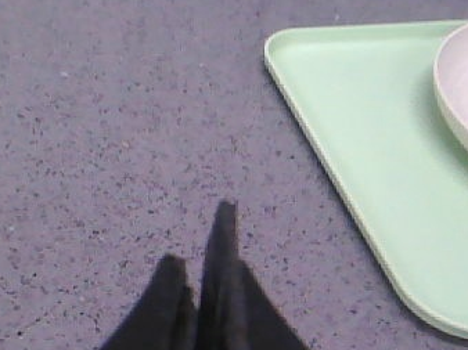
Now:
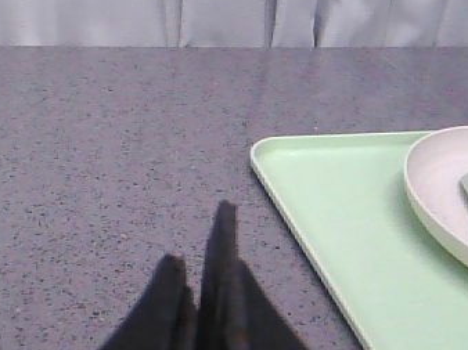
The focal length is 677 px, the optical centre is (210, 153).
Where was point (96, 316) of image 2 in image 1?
[95, 235]
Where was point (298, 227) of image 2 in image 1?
[315, 135]
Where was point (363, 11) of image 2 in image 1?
out of view
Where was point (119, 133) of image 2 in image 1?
[120, 24]
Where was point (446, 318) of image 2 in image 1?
out of view
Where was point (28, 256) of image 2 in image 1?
[21, 167]
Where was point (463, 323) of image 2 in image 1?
out of view
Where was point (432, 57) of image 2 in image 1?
out of view
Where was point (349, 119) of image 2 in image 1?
[373, 6]
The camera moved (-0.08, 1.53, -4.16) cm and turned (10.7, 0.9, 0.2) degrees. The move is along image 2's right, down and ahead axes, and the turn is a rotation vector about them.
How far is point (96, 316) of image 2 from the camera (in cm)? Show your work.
Match in image 1: (95, 235)
Lens distortion: small
Without the rotation = (95, 235) rotated by (-10.7, -0.9, -0.2) degrees = (79, 369)
Disparity in y = 369 - 316 = 53 px
Pixels from centre = 369 - 153 = 216 px
Depth = (focal length × move down - pixels from centre × move ahead) / disparity = (677 × 1.53 - 216 × (-4.16)) / 53 = (1035.81 - (-898.56)) / 53 = 1934.37 / 53 = 36.5 cm
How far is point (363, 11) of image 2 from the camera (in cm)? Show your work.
Match in image 1: out of view, so can't triangulate
Estimated depth ≈ 78.9 cm
